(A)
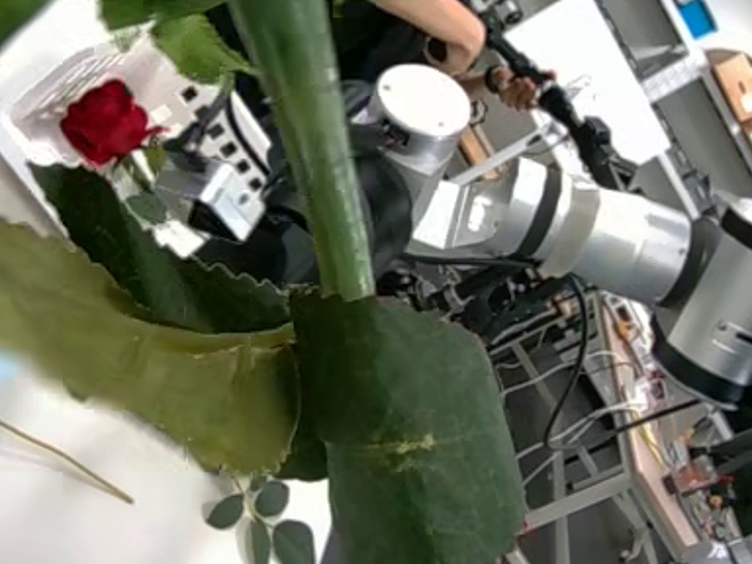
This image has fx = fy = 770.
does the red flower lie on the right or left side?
left
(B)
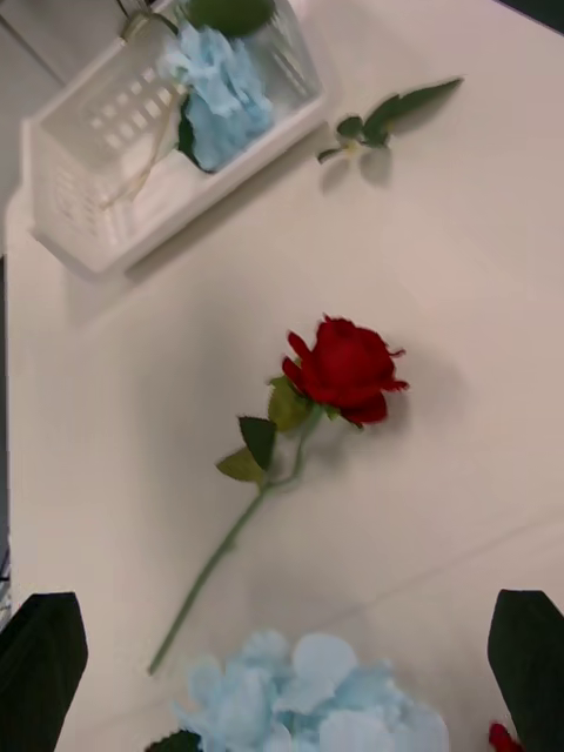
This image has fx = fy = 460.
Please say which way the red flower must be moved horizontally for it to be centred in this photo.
left
